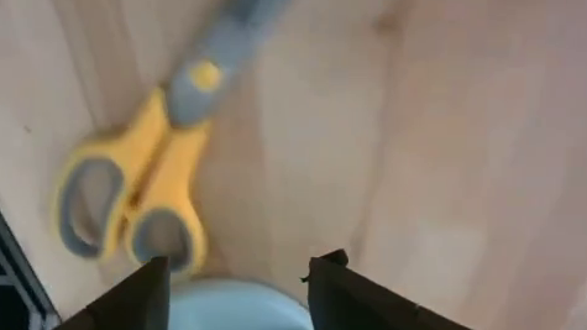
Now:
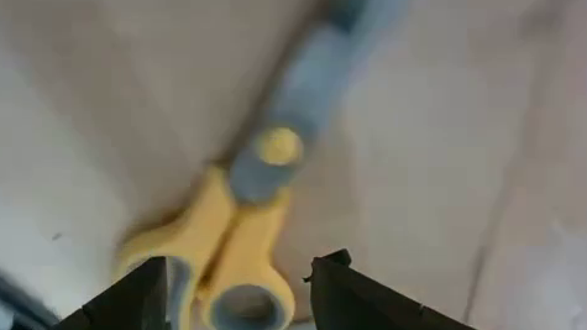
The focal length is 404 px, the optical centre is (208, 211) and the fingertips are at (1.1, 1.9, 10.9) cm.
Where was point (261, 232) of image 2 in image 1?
[185, 158]
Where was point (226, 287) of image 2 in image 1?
[150, 212]
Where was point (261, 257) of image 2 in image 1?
[181, 185]
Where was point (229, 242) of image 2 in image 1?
[161, 161]
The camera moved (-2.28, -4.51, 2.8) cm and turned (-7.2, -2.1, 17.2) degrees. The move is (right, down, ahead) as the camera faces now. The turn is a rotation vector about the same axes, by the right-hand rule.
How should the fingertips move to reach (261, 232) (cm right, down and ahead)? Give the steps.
Match in image 1: (185, 158)
Lens distortion: small
Corrected for the turn = (185, 158) rotated by (7.2, 2.1, -17.2) degrees = (177, 113)
Parallax in y = 113 − 232 = -119 px
Pixels from centre = 113 − 211 = -98 px
Depth = (focal length × move down − pixels from centre × move ahead) ÷ parallax = (404 × (-4.51) − (-98) × 2.8) ÷ (-119) = (-1822.04 − (-274.4)) ÷ (-119) = -1547.64 ÷ (-119) = 13.0 cm
Right of the camera = (x − centre x) × depth ÷ focal length = (261 − 208) × 13.0 ÷ 404 = 1.7 cm
Down from the camera = (y − centre y) × depth ÷ focal length = (232 − 211) × 13.0 ÷ 404 = 0.7 cm
From the fingertips = (right, down, depth) − fingertips = (1.7, 0.7, 13.0) − (1.1, 1.9, 10.9) = (0.6, -1.2, 2.1) cm
Between the fingers? no
